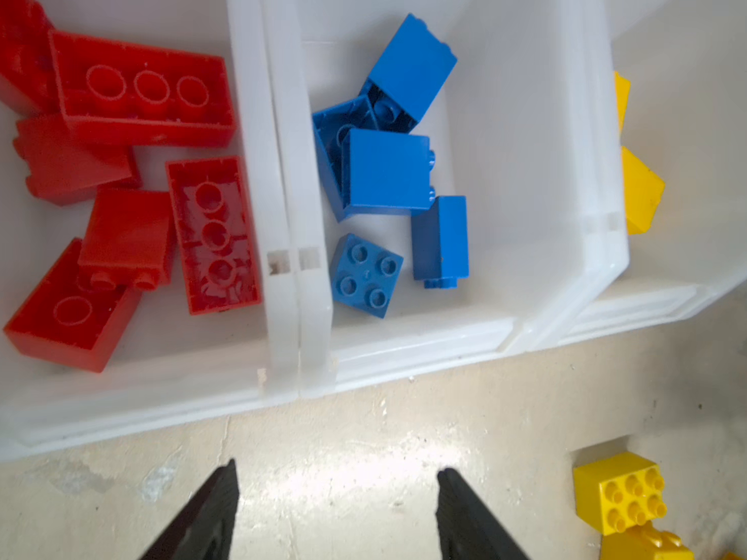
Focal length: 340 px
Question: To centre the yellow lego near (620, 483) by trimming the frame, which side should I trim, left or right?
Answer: Left.

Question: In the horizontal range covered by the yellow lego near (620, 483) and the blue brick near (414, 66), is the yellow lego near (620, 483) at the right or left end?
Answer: Right.

